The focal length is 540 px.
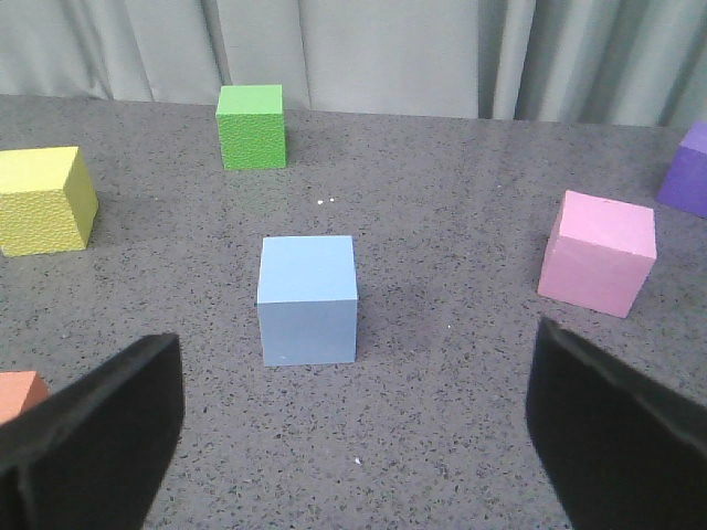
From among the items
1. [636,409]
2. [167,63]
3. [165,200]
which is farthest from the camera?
[167,63]

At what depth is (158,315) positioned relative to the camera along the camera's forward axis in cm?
39.0

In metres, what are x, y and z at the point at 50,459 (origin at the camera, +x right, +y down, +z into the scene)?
(-0.035, 0.026, 0.064)

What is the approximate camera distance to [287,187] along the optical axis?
20.34 inches

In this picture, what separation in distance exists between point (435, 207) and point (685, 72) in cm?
36.5

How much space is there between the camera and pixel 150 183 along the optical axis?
515 millimetres

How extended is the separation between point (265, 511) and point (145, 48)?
0.50m

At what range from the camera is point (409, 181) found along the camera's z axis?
53.0cm

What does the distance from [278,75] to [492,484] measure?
47.1 cm

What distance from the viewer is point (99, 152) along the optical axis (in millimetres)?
555

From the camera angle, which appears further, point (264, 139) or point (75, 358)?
point (264, 139)

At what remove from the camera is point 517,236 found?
0.47m

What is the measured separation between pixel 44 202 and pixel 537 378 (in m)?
0.41

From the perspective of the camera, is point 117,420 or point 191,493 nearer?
point 117,420

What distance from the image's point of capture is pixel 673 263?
444 mm

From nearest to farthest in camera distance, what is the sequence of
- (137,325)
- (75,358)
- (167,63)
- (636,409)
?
(636,409) → (75,358) → (137,325) → (167,63)

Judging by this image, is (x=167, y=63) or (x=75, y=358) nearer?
(x=75, y=358)

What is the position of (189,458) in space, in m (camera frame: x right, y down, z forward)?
(-0.093, 0.124, 0.309)

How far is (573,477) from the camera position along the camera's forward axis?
8.9 centimetres

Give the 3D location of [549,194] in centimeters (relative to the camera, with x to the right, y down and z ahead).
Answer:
(18.5, -4.3, 51.6)

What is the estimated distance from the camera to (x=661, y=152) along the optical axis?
57.8cm

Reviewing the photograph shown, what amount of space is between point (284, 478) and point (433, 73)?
0.46 metres

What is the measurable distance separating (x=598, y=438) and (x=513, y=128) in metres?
0.57
